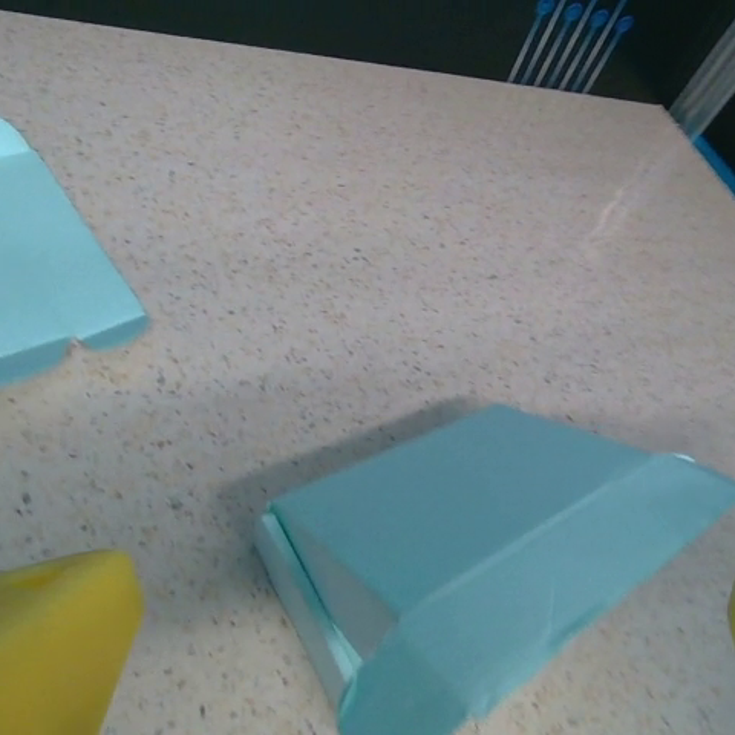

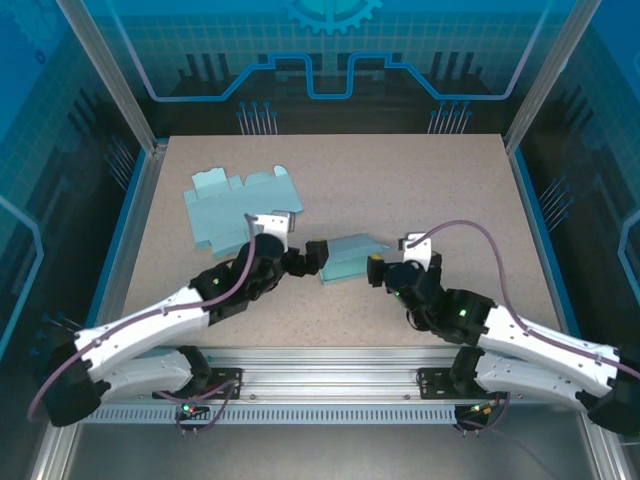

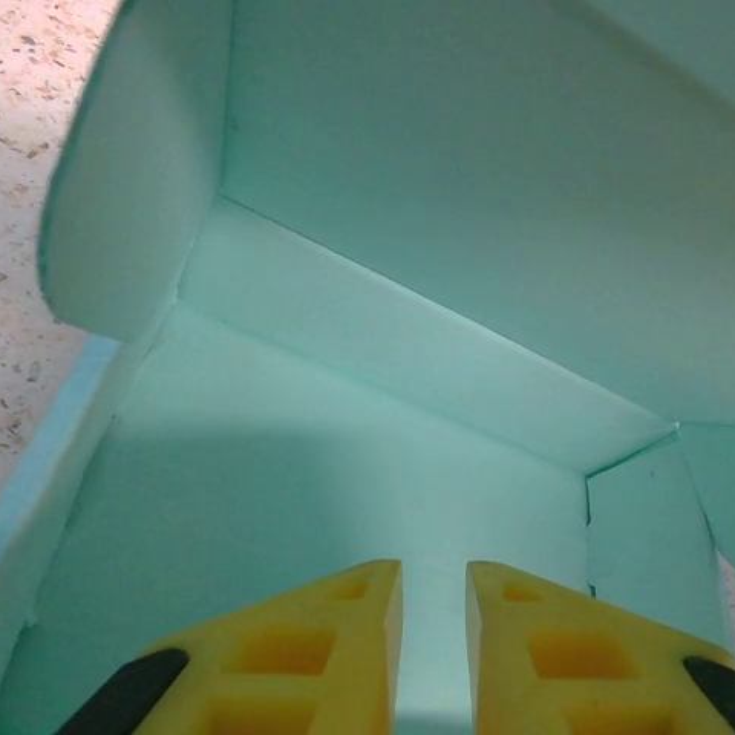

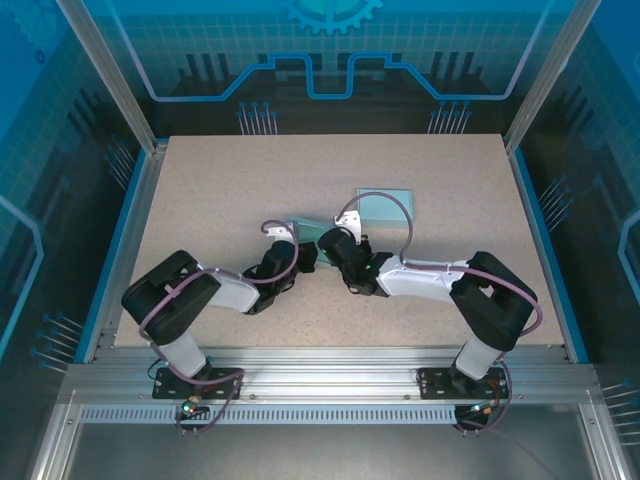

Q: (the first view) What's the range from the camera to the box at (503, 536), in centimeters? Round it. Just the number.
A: 22
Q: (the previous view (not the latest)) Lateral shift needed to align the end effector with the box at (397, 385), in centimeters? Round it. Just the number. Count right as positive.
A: -1
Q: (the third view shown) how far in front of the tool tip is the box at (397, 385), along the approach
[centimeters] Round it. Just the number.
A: 8
